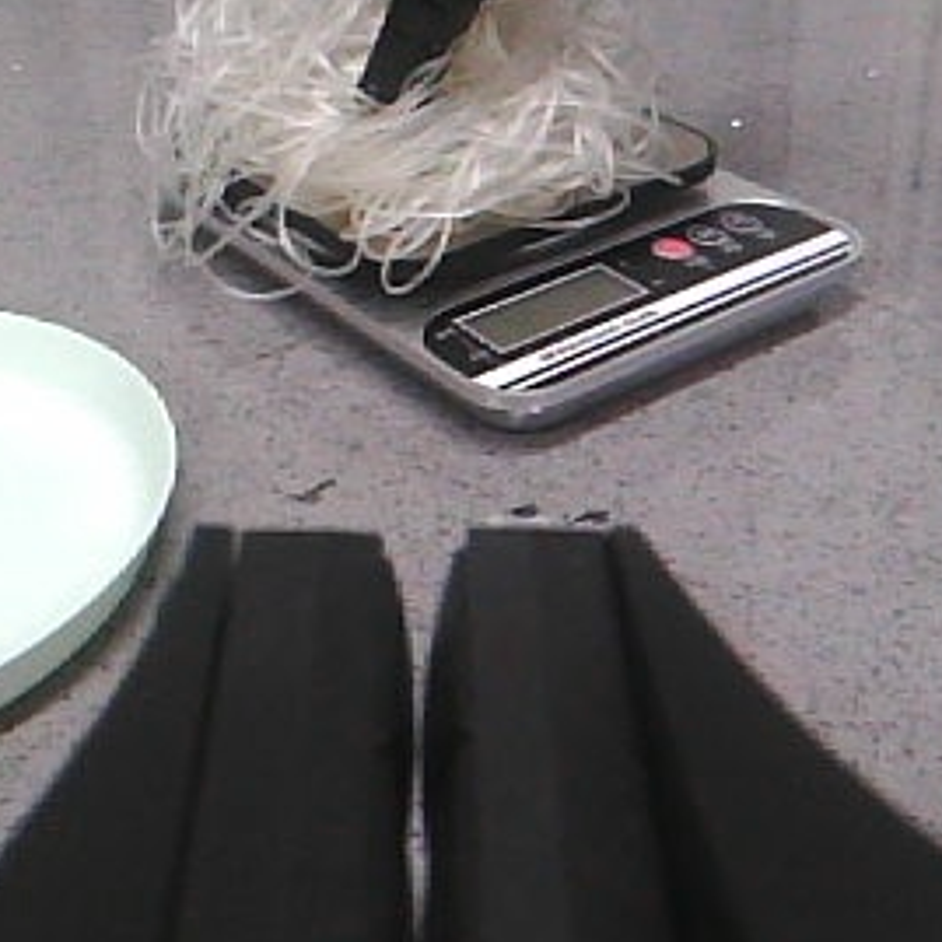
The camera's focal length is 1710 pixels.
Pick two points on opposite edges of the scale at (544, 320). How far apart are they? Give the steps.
Actual size: about 15.4 cm
Opposite edges: (355, 331), (845, 227)
Size in pixels = sqrt((845 - 355)^2 + (331 - 227)^2) = 501 px
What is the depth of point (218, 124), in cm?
52.5
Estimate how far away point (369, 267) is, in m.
0.503
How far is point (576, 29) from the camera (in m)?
0.515
